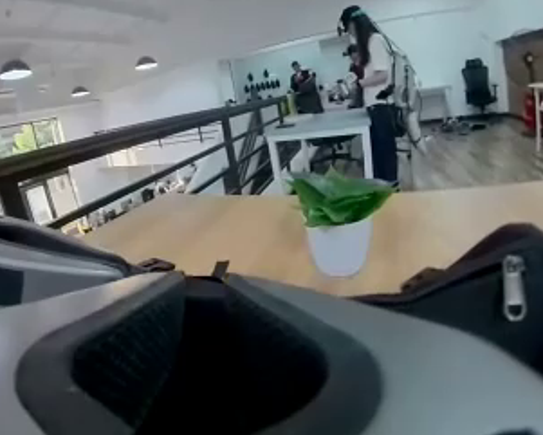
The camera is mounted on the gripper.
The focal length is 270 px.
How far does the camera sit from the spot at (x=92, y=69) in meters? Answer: 5.17 meters
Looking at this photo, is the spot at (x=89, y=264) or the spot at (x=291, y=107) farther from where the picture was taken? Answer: the spot at (x=291, y=107)
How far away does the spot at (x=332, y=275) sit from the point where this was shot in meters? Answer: 0.45 meters
